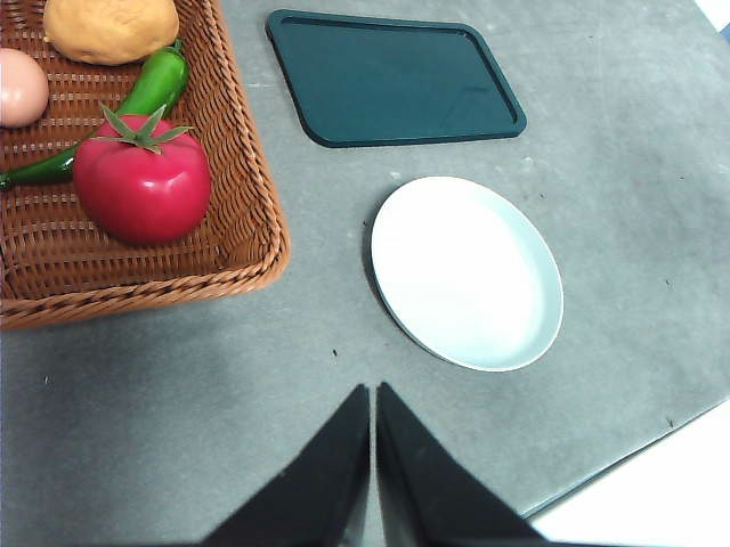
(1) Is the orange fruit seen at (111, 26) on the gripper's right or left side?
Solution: left
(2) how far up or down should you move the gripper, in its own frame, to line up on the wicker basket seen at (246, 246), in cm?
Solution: 3.5 centimeters down
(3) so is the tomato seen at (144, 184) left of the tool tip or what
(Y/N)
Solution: Y
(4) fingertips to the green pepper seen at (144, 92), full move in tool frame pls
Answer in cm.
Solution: 16.5 centimeters left, then 6.2 centimeters up, then 29.0 centimeters forward
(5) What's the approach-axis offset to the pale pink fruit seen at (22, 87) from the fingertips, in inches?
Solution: 9.9 inches
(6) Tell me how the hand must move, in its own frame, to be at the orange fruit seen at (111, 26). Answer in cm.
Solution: 18.4 centimeters left, then 10.6 centimeters up, then 29.5 centimeters forward
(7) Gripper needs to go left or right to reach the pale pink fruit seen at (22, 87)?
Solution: left
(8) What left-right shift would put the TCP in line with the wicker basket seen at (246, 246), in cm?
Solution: 8.8 centimeters left
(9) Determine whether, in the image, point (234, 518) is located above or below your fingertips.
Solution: below
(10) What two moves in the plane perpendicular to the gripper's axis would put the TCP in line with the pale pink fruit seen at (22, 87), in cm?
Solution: 22.8 centimeters left, then 6.7 centimeters up
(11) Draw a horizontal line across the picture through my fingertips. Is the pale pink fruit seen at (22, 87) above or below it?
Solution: above
